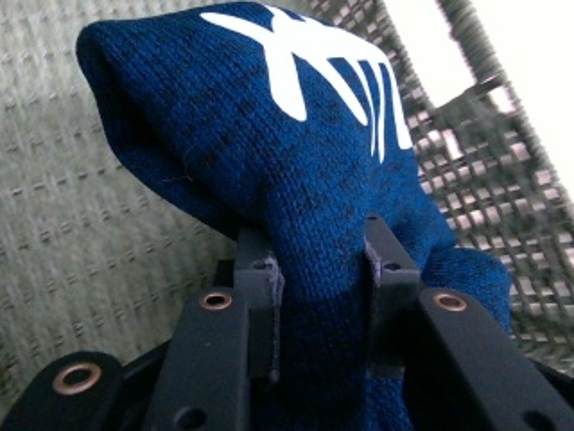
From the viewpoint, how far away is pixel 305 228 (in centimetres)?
8.3

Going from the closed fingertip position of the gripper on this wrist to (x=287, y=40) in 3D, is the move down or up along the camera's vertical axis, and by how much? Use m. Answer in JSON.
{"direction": "up", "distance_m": 0.052}

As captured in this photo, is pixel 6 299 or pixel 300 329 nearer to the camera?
pixel 300 329

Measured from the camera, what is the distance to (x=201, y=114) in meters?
0.09

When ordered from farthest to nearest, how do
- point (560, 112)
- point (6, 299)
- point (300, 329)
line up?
1. point (560, 112)
2. point (6, 299)
3. point (300, 329)

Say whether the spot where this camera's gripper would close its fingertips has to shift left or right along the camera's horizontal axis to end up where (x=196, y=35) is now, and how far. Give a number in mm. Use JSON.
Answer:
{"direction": "left", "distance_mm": 27}

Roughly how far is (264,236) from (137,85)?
44 mm

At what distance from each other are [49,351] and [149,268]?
6.2 centimetres

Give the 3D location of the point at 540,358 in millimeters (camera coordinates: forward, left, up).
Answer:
(211, -135, -76)

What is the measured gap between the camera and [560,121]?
396 mm

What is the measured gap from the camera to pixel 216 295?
7.4 cm

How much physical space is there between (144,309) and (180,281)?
0.02 m

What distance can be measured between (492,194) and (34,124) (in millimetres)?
253

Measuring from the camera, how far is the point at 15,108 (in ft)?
0.68

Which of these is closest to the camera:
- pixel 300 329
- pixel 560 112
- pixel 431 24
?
pixel 300 329

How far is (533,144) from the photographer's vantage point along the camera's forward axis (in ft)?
0.61

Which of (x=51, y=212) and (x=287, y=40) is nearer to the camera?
(x=287, y=40)

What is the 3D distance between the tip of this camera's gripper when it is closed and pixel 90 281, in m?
0.14

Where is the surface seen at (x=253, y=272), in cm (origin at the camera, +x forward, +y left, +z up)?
(7.8, 0.7, -1.1)

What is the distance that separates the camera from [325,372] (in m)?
0.08

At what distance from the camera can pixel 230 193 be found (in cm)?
8.9

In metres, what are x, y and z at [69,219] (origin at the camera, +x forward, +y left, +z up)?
(0.205, 0.117, -0.002)

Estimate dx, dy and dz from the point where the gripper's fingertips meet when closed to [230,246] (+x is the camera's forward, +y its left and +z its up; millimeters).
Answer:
(119, 40, -11)

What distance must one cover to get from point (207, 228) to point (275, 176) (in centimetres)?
15.4

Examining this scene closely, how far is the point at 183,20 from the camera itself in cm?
9.3

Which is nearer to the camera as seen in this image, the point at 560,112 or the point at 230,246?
the point at 230,246

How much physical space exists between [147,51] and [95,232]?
15.1 cm
